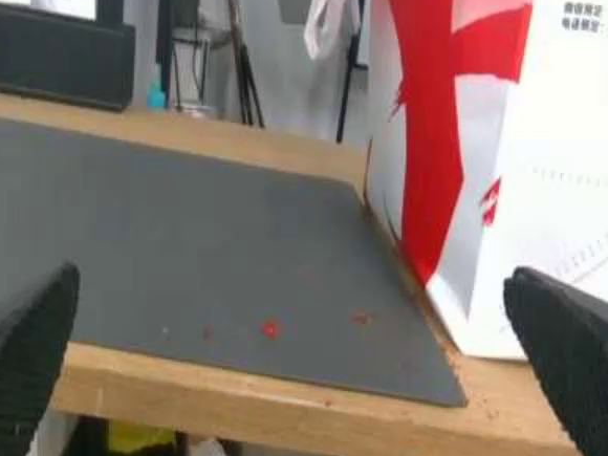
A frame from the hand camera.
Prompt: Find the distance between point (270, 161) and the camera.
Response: 70.5 cm

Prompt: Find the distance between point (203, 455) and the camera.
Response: 139.4 cm

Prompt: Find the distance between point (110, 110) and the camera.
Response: 77.8 cm

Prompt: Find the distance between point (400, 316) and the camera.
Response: 35.2 cm

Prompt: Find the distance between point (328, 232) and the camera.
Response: 48.1 cm

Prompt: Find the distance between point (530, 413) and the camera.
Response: 28.4 cm

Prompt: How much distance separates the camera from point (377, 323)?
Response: 33.5 cm

